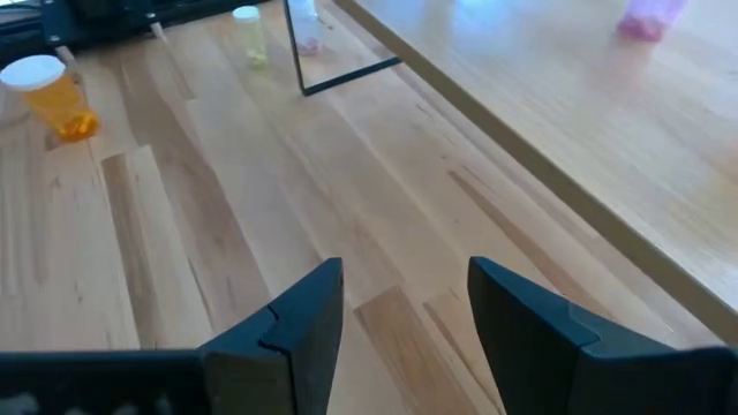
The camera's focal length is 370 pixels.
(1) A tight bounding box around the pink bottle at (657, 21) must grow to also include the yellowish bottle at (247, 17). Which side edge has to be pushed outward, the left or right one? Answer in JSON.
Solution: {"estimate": "left"}
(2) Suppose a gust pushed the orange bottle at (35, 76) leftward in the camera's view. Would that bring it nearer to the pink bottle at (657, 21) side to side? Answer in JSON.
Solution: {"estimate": "no"}
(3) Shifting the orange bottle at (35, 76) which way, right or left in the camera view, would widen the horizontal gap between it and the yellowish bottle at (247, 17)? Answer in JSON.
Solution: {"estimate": "left"}
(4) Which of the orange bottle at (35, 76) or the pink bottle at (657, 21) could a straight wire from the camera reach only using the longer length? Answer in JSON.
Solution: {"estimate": "the orange bottle"}
